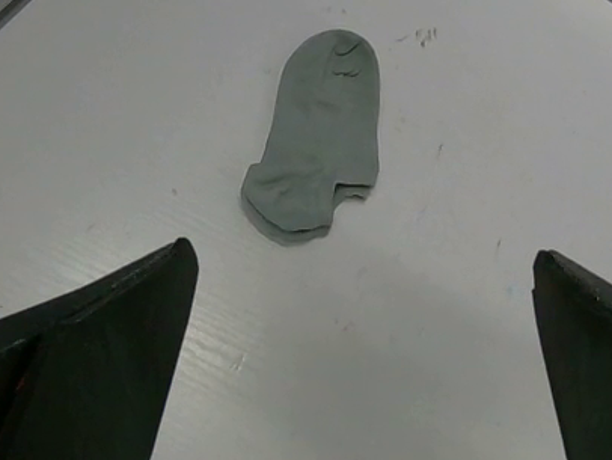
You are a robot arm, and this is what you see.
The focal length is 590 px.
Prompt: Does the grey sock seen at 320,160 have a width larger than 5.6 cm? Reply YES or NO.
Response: YES

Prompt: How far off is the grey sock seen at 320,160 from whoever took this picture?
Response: ~40.8 cm

